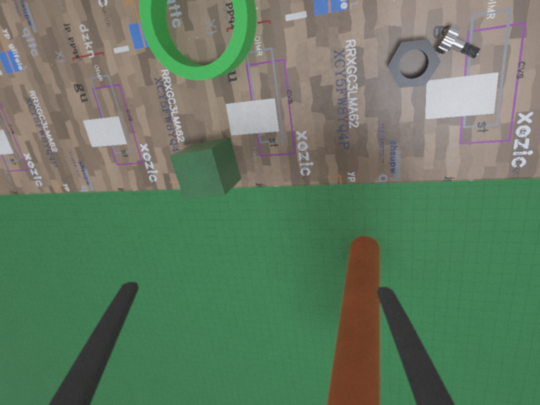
As the crow flies, the bolt @ (456, 43) to the point at (329, 285) is 99.9 centimetres.
The distance between the camera and the cube @ (206, 169) comes out to 31.0 centimetres.
The nut @ (427, 69) appears at a camera distance of 25.3 centimetres.
